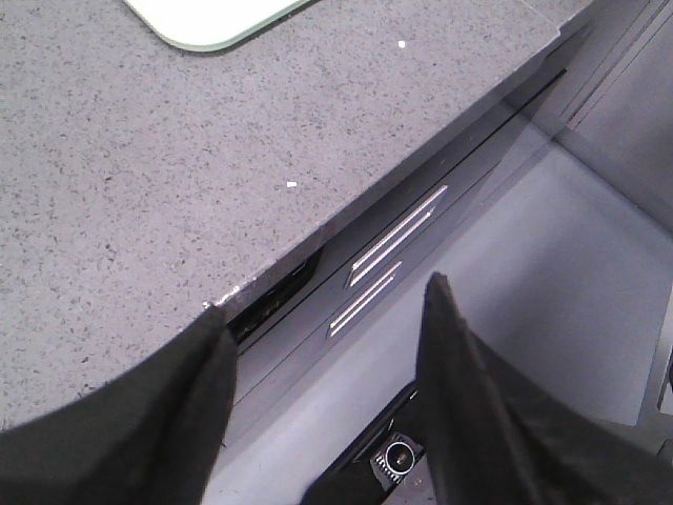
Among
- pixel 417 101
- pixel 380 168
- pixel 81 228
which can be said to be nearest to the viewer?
pixel 81 228

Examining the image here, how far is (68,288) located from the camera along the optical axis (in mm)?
262

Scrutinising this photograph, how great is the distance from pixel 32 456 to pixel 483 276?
3.575ft

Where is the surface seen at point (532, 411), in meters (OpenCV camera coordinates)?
(0.029, 0.027, 0.077)

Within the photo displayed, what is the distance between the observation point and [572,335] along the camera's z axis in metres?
1.061

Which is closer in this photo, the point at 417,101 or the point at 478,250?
the point at 417,101

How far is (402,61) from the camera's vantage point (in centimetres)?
35.4

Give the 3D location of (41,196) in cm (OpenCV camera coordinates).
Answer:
(-16.1, -1.8, 28.2)

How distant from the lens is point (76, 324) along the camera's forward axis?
0.838 feet

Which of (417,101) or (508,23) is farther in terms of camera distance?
(508,23)

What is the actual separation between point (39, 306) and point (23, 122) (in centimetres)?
11.4

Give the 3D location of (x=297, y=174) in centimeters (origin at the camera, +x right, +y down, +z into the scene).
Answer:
(-2.4, -3.3, 30.7)

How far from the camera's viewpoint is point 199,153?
0.305 m

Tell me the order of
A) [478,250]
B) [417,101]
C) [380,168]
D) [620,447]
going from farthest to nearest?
[478,250]
[417,101]
[380,168]
[620,447]

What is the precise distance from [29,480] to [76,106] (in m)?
0.296

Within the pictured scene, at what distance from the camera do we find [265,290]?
0.999 ft

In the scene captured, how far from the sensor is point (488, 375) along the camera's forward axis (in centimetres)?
8.7

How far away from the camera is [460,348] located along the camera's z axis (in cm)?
9.8

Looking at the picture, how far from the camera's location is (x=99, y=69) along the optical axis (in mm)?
323

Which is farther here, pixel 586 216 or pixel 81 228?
pixel 586 216

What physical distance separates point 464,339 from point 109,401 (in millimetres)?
62

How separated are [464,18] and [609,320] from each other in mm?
918

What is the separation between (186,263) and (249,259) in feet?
0.108
